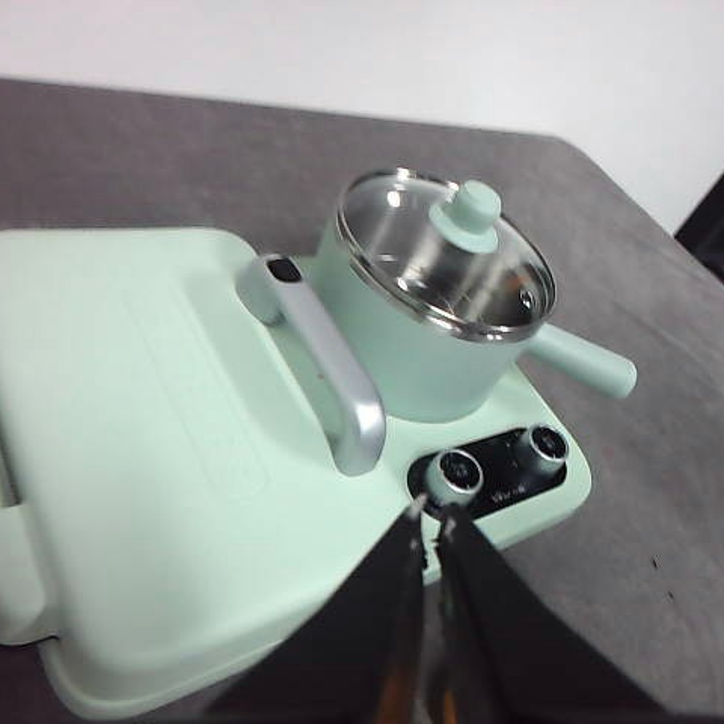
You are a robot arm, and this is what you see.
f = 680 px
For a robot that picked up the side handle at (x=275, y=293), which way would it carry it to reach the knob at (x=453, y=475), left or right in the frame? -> right
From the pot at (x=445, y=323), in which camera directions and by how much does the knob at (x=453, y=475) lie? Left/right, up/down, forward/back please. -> right: 0.005 metres, then down: 0.090 metres, then forward: 0.018 metres
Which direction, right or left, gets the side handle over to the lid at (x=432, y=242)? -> right
